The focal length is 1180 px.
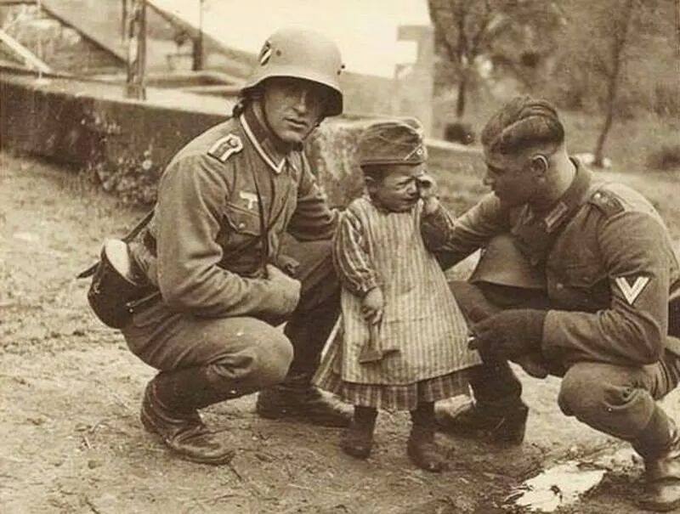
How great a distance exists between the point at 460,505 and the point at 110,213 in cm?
367

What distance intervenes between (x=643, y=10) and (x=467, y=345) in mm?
7858

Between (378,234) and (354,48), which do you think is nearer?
(378,234)

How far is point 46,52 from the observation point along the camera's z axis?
357 inches

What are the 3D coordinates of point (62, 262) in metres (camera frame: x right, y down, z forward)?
(-1.45, 0.03, 6.20)

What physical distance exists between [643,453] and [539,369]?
1.43ft

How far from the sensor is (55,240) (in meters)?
6.50

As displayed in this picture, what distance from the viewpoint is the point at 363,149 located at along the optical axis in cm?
396

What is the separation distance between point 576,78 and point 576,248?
8098 millimetres

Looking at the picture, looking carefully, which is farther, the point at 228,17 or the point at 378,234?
the point at 228,17

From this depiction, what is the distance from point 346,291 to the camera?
4074 mm

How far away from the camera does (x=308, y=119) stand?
4004 millimetres

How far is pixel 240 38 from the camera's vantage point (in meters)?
9.60

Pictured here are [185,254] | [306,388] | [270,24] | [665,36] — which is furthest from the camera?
[665,36]

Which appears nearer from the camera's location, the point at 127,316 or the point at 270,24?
the point at 127,316

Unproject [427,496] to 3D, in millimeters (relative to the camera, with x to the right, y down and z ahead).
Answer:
(288, 793, 3914)

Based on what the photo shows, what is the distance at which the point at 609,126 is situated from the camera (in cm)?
1096

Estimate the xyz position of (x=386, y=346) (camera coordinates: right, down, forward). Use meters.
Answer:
(0.15, 0.30, 3.94)

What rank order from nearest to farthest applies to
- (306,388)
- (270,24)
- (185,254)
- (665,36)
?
(185,254)
(306,388)
(270,24)
(665,36)

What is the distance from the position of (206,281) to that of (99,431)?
802 mm

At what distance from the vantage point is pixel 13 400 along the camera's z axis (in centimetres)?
438

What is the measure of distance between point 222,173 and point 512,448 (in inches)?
60.2

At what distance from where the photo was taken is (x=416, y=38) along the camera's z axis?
1045cm
